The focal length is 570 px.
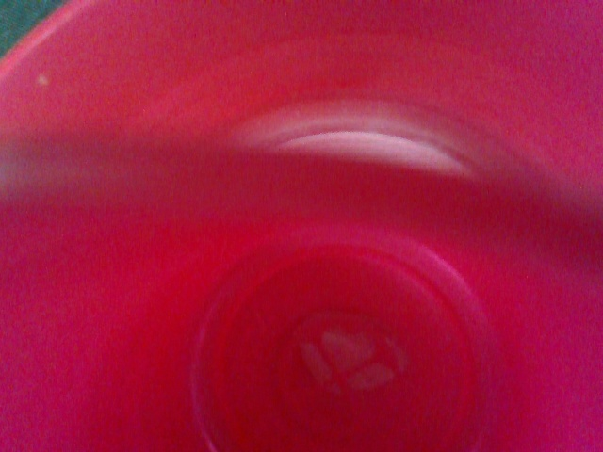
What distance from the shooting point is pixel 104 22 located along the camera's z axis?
0.067m

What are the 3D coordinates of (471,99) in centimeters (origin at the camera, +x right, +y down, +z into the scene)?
(2.8, -2.2, 9.7)

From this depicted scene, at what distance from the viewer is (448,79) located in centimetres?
9.5

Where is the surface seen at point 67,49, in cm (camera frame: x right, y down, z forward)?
(-2.7, -2.1, 6.7)

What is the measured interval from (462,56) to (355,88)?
19mm

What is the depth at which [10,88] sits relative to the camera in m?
0.066

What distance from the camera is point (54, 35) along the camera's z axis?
0.064 metres

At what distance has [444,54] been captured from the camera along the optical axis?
0.298 feet

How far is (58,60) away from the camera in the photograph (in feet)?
0.221

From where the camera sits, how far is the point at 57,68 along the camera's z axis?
68 millimetres

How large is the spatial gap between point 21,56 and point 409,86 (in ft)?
0.200

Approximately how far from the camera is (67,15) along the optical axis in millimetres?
64

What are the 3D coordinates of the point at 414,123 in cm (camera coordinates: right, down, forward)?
(2.1, -1.9, 10.7)

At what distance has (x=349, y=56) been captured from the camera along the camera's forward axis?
94 millimetres
